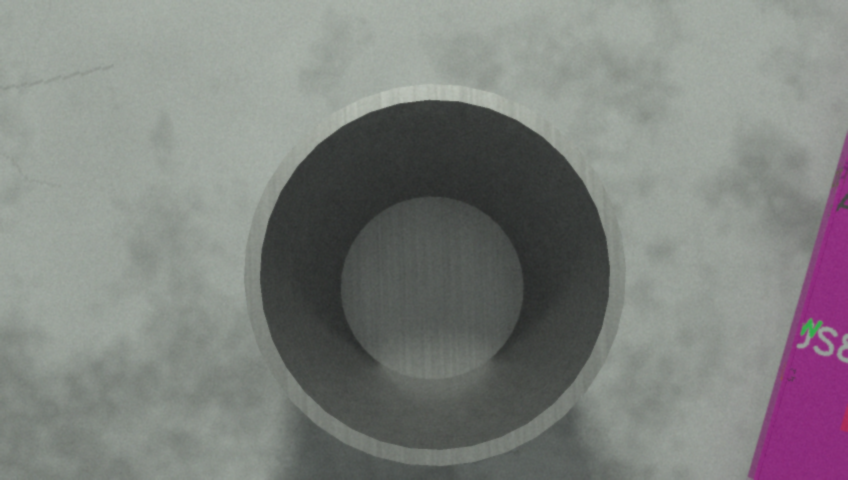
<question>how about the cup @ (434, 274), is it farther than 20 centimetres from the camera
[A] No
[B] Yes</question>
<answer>[B] Yes</answer>
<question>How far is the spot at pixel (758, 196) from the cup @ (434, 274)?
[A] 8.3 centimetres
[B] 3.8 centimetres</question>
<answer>[A] 8.3 centimetres</answer>
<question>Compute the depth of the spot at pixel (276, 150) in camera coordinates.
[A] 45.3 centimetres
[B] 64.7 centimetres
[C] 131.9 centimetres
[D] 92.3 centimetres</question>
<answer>[A] 45.3 centimetres</answer>
